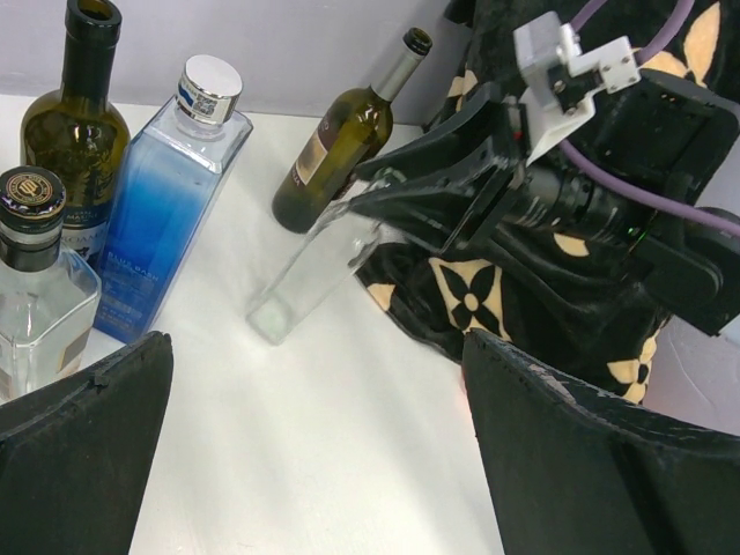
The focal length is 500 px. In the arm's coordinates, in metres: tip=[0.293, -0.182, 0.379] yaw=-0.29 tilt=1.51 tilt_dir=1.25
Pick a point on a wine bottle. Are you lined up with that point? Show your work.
Wine bottle: pixel (349, 138)
Spot straight below the gripper: (122, 528)
Gap right in the image ~ 0.130 m
Gap up in the image ~ 0.368 m
Image right, in the arm's axes = (cos(yaw), sin(yaw)) = (cos(-0.29), sin(-0.29)) = (0.958, -0.286)
Image up, in the arm's axes = (-sin(yaw), cos(yaw)) = (0.286, 0.958)
Move = gap right * image right + gap up * image up = 0.130 * (0.958, -0.286) + 0.368 * (0.286, 0.958) = (0.230, 0.315) m
Target = tip + move = (0.293, -0.182) + (0.230, 0.315) = (0.523, 0.133) m
Distance to move = sqrt(0.230**2 + 0.315**2) = 0.390 m
Lined up (within 0.02 m)? 0.390 >= 0.02, so no
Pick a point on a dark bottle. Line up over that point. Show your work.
Dark bottle: pixel (74, 127)
Spot straight below the gripper: (122, 528)
Gap right in the image ~ -0.110 m
Gap up in the image ~ 0.211 m
Image right, in the arm's axes = (cos(yaw), sin(yaw)) = (cos(-0.29), sin(-0.29)) = (0.958, -0.286)
Image up, in the arm's axes = (-sin(yaw), cos(yaw)) = (0.286, 0.958)
Move = gap right * image right + gap up * image up = -0.110 * (0.958, -0.286) + 0.211 * (0.286, 0.958) = (-0.045, 0.234) m
Target = tip + move = (0.293, -0.182) + (-0.045, 0.234) = (0.248, 0.052) m
Distance to move = sqrt((-0.045)**2 + 0.234**2) = 0.238 m
Already lined up (within 0.02 m)? 0.238 >= 0.02, so no
